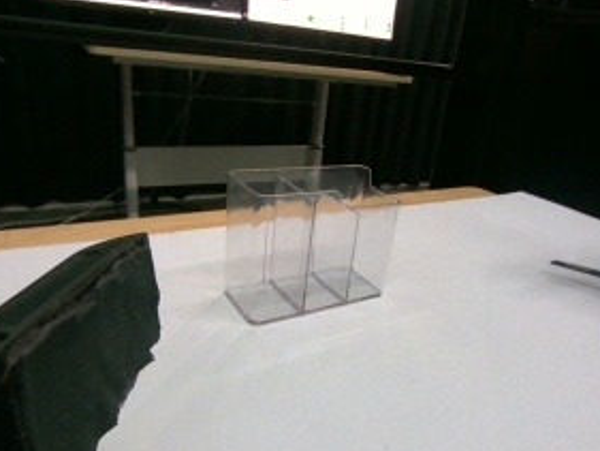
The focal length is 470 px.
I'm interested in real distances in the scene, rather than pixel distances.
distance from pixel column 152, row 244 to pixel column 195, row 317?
13.4cm
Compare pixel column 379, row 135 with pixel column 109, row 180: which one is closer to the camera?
pixel column 109, row 180
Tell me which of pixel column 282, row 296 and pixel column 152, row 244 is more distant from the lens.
pixel column 152, row 244
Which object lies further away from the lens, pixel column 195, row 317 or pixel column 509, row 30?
pixel column 509, row 30
